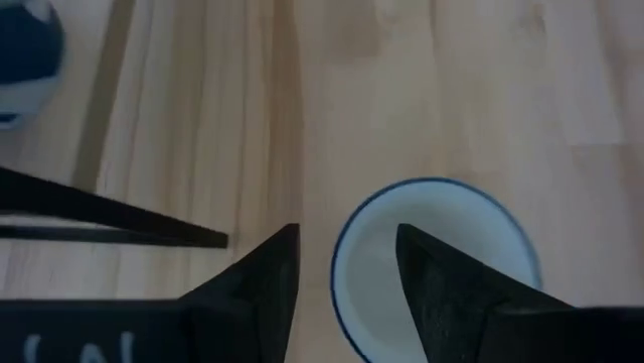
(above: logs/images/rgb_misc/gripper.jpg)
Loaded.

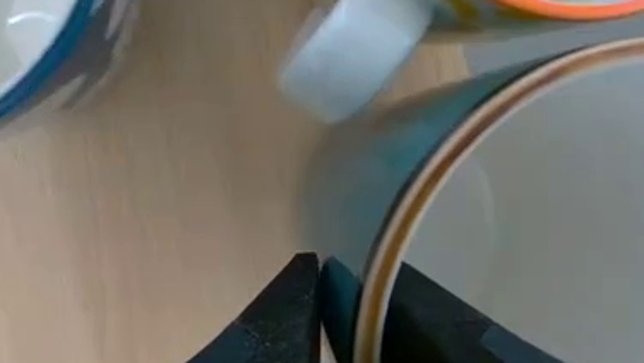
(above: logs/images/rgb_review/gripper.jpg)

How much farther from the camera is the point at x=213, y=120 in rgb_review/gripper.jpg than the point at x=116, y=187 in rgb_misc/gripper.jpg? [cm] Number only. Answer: 5.3
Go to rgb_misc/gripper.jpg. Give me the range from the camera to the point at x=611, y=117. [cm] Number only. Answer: 24.9
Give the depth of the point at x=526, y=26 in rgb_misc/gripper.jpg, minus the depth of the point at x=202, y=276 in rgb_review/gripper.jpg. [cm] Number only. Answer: -6.7
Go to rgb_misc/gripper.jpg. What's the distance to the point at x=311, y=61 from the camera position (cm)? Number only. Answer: 27.9
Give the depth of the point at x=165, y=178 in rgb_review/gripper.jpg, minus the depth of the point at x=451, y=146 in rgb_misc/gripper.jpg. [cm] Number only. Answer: 7.4
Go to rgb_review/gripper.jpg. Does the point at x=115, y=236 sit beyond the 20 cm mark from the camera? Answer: yep
